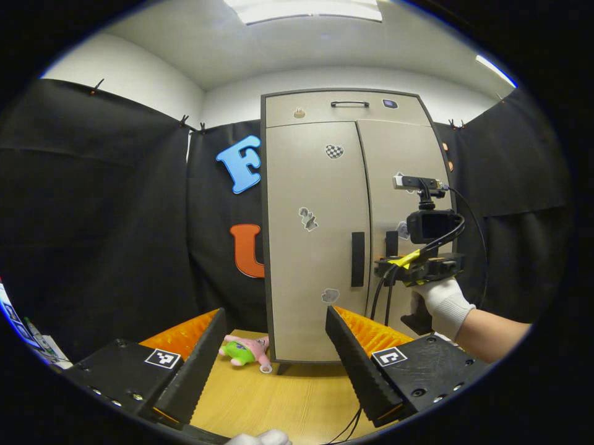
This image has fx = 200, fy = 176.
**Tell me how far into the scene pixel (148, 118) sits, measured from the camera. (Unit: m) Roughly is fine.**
0.68 m

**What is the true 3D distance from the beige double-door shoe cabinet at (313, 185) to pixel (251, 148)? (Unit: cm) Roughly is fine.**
67 cm

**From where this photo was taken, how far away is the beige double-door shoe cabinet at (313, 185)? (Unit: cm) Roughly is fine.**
49 cm

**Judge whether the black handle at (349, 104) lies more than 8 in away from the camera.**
yes

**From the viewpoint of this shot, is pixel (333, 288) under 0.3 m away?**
no

